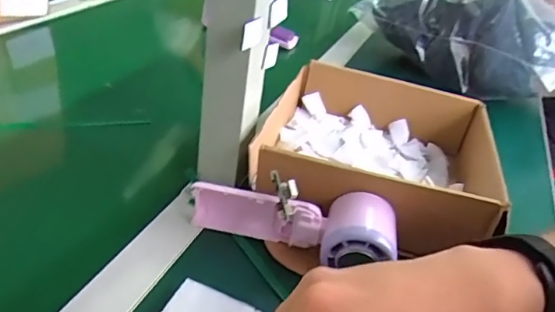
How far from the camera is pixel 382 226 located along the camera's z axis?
37.2 cm

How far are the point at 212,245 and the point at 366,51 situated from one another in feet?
1.751

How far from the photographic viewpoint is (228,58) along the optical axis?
0.393 metres

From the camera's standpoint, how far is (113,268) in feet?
1.223

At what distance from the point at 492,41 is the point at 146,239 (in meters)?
0.562

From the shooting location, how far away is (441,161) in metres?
0.542

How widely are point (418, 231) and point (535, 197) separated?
43.3cm

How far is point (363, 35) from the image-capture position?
0.810 meters

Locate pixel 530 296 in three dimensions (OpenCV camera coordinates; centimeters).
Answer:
(12.4, 6.9, 24.4)

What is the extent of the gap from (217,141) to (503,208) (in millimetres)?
241

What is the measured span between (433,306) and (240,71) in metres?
0.243

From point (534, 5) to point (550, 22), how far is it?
34 mm

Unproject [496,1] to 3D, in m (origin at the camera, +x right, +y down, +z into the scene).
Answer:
(0.306, -0.215, 0.694)

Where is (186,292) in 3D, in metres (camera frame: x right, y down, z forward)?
(-0.063, 0.095, 0.345)

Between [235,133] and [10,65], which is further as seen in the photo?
[10,65]

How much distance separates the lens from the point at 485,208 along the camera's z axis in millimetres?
384

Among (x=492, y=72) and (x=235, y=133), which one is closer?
(x=235, y=133)

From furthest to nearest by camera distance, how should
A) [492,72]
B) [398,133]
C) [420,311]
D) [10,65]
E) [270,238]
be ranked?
1. [10,65]
2. [492,72]
3. [398,133]
4. [270,238]
5. [420,311]

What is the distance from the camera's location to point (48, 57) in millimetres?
791

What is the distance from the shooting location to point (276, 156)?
1.320ft

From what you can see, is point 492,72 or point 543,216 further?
point 543,216

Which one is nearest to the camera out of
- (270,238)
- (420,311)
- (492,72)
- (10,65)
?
(420,311)

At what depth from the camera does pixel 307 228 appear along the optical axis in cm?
38.8
